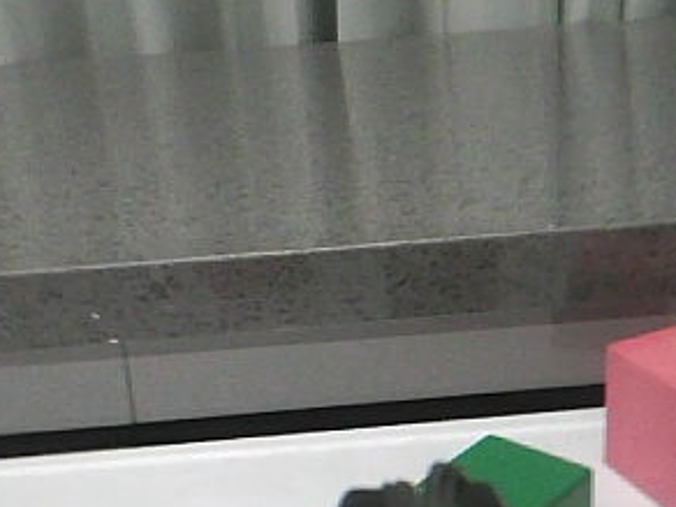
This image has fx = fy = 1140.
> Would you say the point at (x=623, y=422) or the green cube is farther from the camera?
the point at (x=623, y=422)
